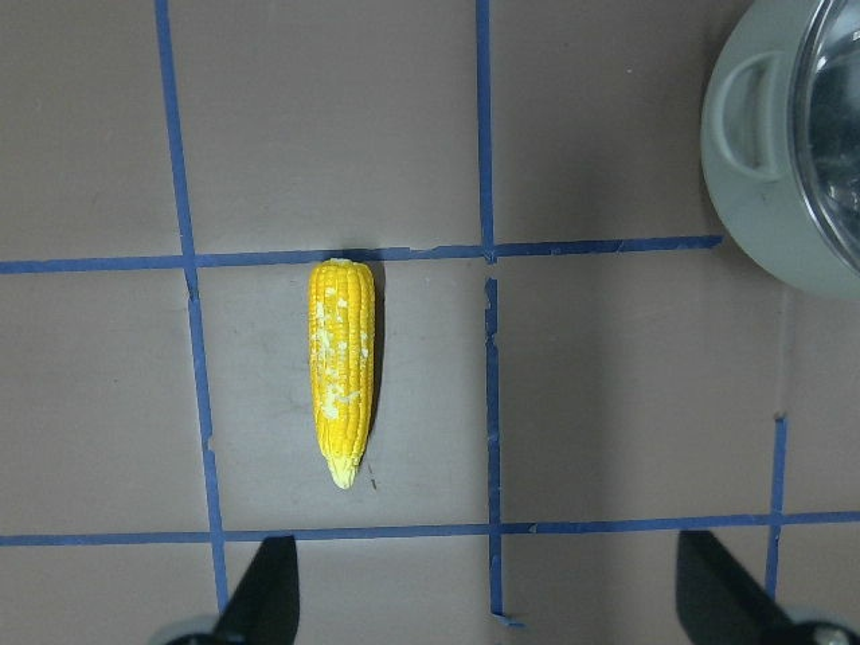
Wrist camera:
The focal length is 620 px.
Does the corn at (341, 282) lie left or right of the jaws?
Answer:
Left!
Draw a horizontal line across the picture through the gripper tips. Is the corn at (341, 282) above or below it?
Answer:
In the picture, the corn at (341, 282) is above the gripper tips.
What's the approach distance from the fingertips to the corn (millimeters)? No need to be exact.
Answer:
About 299 millimeters along the axis.
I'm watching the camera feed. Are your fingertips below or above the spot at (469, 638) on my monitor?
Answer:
The fingertips appear above the spot at (469, 638) in the photo.
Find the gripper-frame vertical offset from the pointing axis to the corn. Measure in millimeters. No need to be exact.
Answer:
Estimate: 55 millimeters up.
